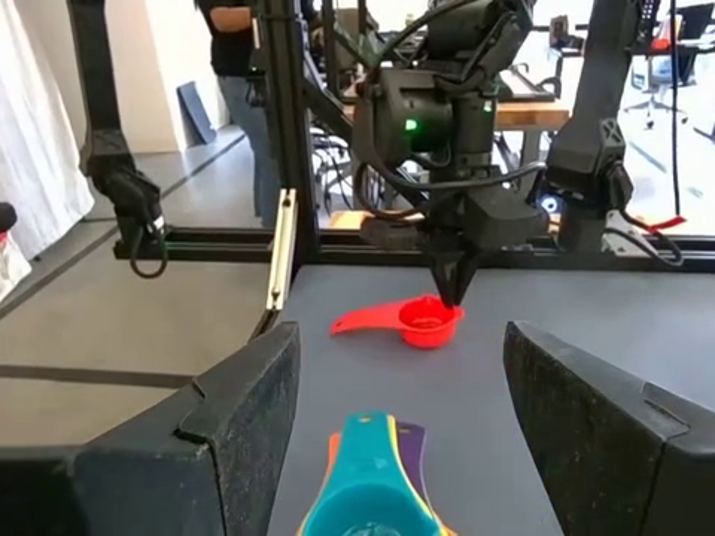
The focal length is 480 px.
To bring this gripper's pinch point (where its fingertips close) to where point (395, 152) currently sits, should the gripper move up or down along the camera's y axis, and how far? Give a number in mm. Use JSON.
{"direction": "up", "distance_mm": 107}

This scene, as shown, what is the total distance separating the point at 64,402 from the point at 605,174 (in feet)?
5.584

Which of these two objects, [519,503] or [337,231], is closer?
[519,503]

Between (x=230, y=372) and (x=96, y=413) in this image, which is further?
(x=96, y=413)

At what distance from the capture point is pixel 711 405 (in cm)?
41.2

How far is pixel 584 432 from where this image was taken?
0.243 feet

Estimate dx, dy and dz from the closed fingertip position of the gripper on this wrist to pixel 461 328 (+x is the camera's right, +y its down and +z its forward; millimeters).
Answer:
(103, 49, 437)

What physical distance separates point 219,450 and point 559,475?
5.8cm

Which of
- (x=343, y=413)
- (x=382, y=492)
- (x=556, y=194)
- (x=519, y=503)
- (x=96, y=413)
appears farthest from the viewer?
(x=96, y=413)

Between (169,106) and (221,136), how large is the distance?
0.844 metres

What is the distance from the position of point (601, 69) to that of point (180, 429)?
588 millimetres

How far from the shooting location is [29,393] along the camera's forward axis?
5.374 ft

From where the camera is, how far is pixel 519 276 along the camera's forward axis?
2.109ft

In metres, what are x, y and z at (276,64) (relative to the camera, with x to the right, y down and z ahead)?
(-0.099, -0.249, 0.599)

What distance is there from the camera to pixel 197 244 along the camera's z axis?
810 mm

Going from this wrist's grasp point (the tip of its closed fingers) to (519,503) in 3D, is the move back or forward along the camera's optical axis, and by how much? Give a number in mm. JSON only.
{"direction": "forward", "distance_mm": 231}

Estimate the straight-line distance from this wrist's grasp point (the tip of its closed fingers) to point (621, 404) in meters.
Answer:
0.048

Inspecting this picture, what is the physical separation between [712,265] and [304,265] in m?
0.547

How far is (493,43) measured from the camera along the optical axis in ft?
1.204

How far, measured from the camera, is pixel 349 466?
0.946ft

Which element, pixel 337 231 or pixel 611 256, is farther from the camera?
pixel 337 231

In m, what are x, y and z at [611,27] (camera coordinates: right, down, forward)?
(0.265, -0.251, 0.500)

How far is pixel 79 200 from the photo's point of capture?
333.0cm

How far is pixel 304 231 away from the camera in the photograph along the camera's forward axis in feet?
2.325

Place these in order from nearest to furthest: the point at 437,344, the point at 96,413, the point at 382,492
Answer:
the point at 382,492, the point at 437,344, the point at 96,413

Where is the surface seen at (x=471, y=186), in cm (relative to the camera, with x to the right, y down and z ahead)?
(9.3, -6.6, 39.8)

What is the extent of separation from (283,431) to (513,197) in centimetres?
34.8
